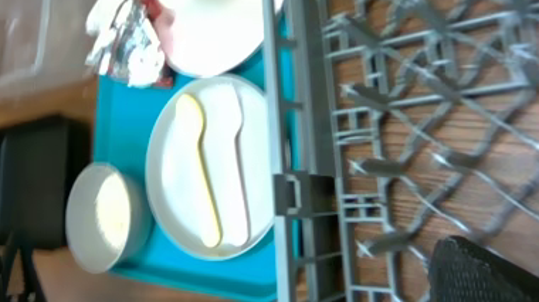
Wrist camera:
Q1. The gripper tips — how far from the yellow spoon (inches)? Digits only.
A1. 16.4

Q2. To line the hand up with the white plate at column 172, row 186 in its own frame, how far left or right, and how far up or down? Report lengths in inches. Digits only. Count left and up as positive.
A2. [+1.9, -9.5]

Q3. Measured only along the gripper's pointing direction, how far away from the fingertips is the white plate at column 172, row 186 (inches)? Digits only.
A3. 13.9

